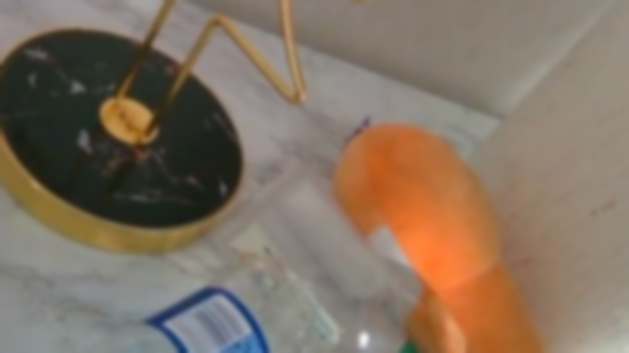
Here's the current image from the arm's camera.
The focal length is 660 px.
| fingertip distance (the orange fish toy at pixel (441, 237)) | 30.3 centimetres |
